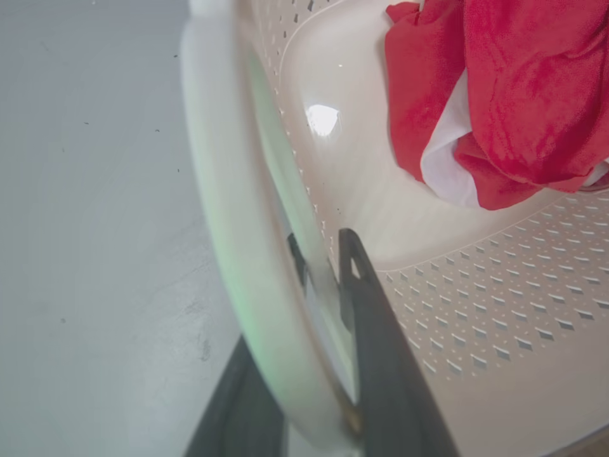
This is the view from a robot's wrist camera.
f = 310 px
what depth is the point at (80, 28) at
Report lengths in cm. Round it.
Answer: 21 centimetres.
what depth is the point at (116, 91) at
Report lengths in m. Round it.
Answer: Roughly 0.22 metres.
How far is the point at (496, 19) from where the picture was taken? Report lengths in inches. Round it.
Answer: I'd estimate 6 inches.
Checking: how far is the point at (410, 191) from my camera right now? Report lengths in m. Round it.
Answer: About 0.25 metres.
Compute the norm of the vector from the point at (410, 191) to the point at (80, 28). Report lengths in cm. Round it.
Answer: Just about 26 centimetres.
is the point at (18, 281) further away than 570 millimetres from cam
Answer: No.
